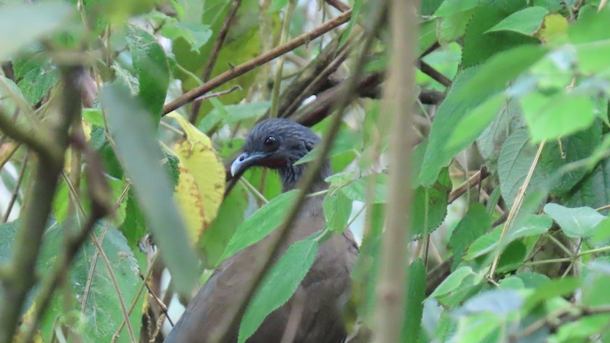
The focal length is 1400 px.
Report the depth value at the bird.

48.2 inches, roughly.

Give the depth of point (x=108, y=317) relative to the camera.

35.4 inches, roughly.

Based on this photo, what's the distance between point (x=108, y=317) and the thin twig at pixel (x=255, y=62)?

Around 10.5 inches.

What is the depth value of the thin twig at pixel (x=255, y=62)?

Roughly 41.7 inches.

